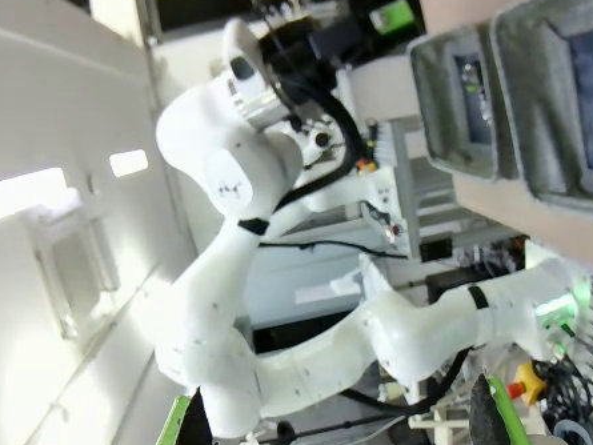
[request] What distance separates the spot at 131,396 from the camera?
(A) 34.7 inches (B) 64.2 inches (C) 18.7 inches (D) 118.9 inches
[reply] D
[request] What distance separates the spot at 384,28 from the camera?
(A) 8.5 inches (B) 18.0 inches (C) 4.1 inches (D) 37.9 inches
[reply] B
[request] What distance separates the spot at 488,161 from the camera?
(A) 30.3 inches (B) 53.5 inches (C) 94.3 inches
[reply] A
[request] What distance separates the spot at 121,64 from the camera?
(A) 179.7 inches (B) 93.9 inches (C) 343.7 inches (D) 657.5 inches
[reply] A
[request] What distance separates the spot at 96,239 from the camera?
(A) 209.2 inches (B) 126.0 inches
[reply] B
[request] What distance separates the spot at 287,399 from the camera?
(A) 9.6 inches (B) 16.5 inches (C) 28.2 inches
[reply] C
